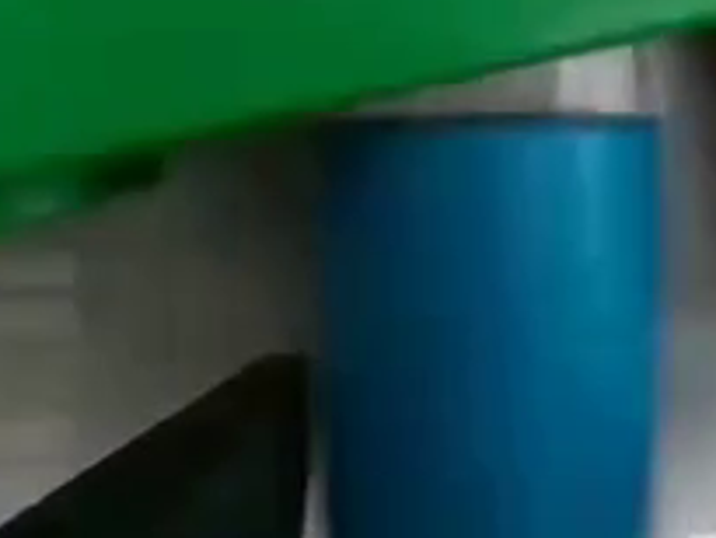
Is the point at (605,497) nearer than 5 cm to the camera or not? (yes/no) no
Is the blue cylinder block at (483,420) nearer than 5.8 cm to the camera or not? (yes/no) no
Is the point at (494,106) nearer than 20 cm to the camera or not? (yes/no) yes
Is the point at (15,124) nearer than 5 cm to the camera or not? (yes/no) no
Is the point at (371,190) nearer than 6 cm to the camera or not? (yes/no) no
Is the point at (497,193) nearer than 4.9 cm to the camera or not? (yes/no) no
